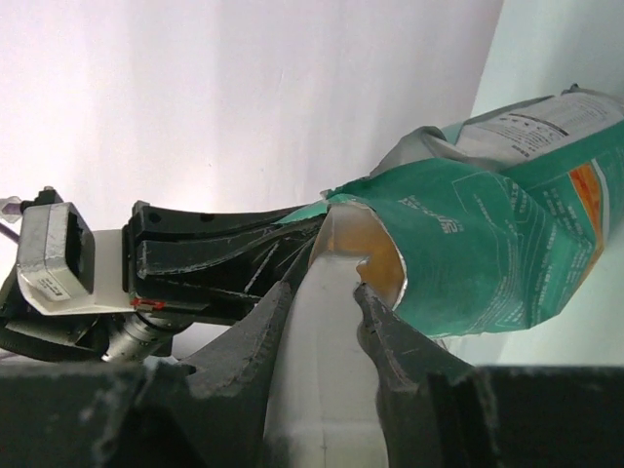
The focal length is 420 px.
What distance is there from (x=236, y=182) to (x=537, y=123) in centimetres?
57.6

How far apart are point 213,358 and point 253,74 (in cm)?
69.9

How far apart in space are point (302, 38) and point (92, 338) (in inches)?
22.25

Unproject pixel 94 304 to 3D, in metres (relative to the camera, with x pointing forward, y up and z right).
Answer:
(0.244, -0.041, -0.125)

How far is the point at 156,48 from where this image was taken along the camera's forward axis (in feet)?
2.227

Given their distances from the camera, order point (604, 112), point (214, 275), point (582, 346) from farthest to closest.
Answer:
point (582, 346)
point (604, 112)
point (214, 275)

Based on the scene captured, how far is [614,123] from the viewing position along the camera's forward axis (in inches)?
13.41

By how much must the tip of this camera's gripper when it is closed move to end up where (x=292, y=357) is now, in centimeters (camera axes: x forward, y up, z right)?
(-5.3, -1.0, -0.8)

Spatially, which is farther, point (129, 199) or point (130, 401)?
point (129, 199)

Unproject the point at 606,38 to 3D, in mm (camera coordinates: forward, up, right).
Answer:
(431, 207, 313)

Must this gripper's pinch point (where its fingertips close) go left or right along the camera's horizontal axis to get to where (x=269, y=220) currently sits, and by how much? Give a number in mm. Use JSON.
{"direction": "left", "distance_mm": 32}

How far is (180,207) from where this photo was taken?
0.813m

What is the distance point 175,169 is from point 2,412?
78.9 centimetres

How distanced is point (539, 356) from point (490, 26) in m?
0.537

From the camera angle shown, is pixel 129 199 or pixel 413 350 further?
pixel 129 199

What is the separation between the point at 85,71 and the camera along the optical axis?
686 millimetres

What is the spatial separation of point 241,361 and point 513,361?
56.9 cm

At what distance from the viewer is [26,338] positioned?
0.285 meters

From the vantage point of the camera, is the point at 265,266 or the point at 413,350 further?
the point at 265,266

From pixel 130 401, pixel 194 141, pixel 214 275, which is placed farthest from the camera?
pixel 194 141

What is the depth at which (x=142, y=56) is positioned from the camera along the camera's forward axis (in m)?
0.683

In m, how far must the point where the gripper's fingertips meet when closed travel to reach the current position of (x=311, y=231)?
0.140

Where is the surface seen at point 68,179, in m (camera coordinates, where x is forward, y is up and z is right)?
(0.772, 0.098, -0.442)

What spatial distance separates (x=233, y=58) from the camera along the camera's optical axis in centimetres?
69.5

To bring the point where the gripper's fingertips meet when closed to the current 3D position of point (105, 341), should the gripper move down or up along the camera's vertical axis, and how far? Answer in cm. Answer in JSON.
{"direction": "down", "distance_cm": 6.5}

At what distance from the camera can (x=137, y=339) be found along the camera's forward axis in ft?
1.048

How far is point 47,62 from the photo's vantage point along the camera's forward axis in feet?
2.217
